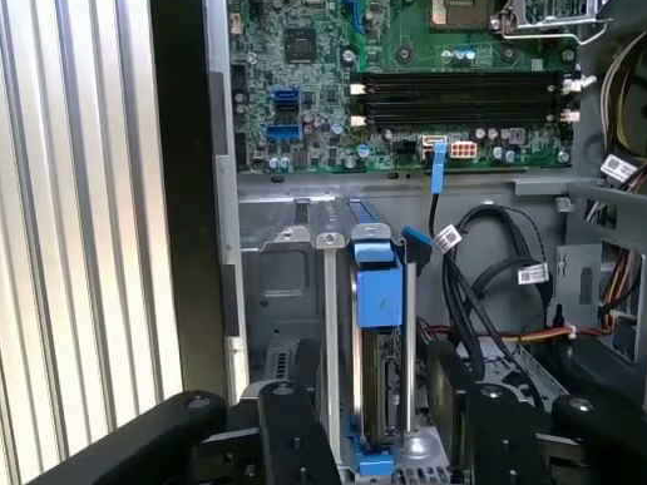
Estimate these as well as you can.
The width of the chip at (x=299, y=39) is 21 millimeters.
